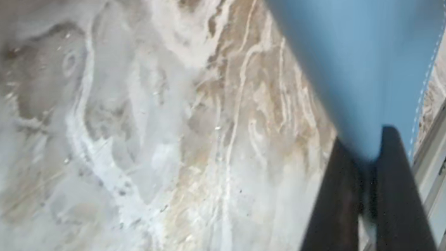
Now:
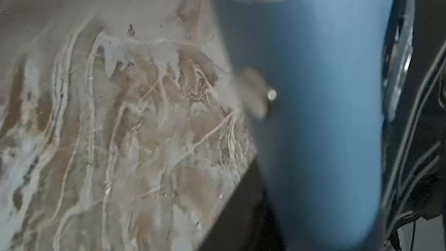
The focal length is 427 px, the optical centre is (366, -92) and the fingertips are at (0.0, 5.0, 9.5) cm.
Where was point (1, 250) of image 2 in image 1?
[200, 67]
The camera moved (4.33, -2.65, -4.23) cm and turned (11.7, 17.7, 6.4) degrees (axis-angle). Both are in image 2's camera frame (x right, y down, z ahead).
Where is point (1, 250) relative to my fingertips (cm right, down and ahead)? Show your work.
Same point in image 1: (200, 67)
Lens distortion: small, but non-square pixels can throw off triangulation
Depth ≈ 20.4 cm
Right of the camera ≈ -17.5 cm
Down from the camera ≈ 15.3 cm
Offset = (right, down, depth) − fingertips = (-17.5, 15.3, 20.4) − (0.0, 5.0, 9.5) = (-17.5, 10.3, 10.9) cm
Is that point where the fingertips would close? no
